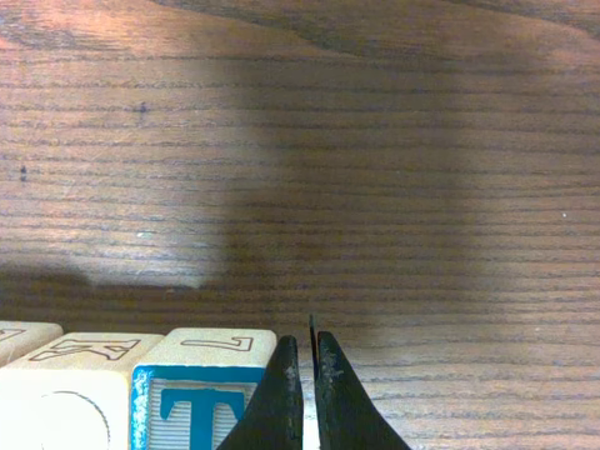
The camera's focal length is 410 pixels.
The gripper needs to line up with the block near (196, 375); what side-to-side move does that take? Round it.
Left: 0.02 m.
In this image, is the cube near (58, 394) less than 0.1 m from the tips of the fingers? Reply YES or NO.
YES.
